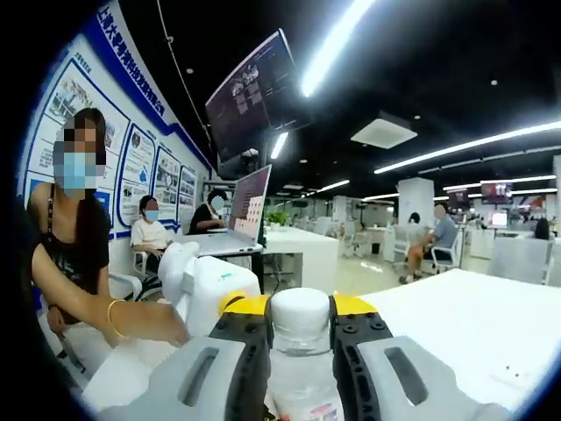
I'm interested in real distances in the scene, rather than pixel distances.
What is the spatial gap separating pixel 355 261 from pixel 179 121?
447.9cm

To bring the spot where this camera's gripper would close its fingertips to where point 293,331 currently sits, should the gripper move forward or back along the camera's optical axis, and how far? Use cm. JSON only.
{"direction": "back", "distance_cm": 3.7}

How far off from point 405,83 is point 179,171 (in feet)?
12.876

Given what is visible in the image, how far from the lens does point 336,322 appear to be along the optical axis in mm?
76

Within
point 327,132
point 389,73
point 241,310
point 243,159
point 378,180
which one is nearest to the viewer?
point 241,310

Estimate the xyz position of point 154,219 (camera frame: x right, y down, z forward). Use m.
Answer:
(-1.570, 0.067, 1.594)

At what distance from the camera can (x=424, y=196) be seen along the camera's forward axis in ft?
12.976

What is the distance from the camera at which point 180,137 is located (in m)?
2.633

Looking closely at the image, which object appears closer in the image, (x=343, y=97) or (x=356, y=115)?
(x=343, y=97)

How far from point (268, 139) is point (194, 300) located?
599 mm

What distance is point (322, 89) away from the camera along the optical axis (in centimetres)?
220.9

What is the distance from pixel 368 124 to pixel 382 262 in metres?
2.803

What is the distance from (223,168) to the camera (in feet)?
3.946

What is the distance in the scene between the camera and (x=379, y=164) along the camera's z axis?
4335 millimetres

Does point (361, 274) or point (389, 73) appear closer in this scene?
point (389, 73)

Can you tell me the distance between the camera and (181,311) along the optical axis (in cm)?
11.1

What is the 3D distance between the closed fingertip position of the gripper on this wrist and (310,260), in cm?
175.3

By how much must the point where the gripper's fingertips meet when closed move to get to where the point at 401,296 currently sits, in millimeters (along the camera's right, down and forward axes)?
(314, 207, 351)

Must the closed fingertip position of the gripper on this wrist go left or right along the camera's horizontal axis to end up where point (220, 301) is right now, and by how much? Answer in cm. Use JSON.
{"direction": "left", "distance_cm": 6.8}

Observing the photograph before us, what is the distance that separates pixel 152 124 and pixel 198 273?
261.3cm

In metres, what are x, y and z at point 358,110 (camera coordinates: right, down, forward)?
(1.003, -1.687, 2.604)

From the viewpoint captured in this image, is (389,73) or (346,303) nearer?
(346,303)

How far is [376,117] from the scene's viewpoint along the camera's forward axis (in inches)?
95.05

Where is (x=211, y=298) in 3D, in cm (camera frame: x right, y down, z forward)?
(-6.2, 6.1, 11.3)

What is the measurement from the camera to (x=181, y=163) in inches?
113.88

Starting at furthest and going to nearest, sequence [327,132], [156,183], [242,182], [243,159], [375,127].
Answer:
[327,132] > [375,127] > [156,183] > [243,159] > [242,182]

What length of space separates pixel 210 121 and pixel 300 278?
1620 mm
